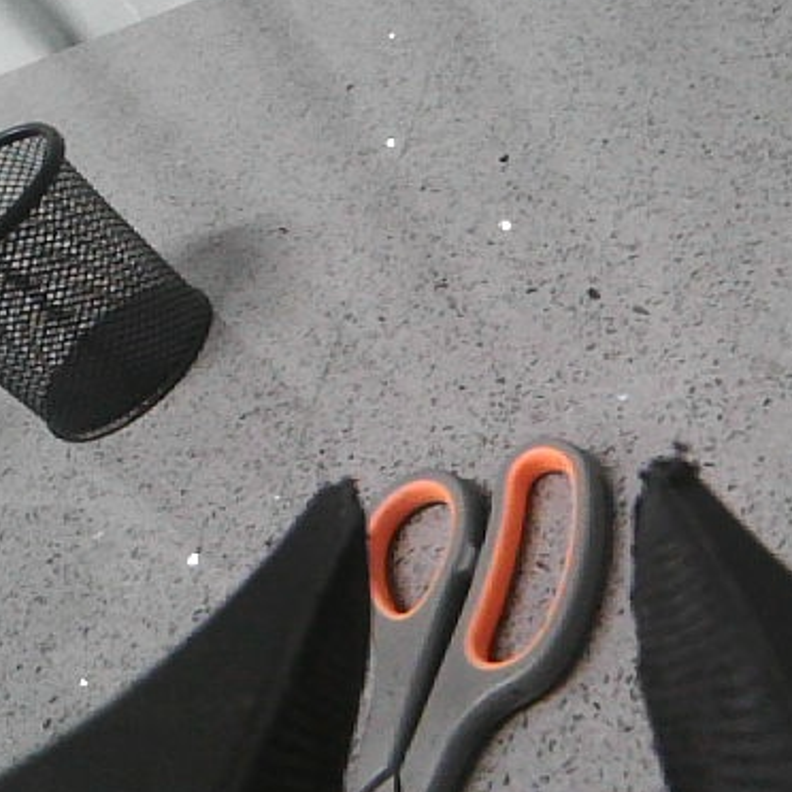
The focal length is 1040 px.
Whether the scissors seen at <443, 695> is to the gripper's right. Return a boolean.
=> false
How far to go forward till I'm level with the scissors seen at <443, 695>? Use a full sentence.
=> The scissors seen at <443, 695> lies ahead of the gripper tips, along the gripper axis, by 11.5 centimetres.
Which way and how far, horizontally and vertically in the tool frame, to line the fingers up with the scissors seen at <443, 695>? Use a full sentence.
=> In the tool frame, pointing the fingers straight at the scissors seen at <443, 695> calls for a shift of 1.5 centimetres left and 12.5 centimetres down.
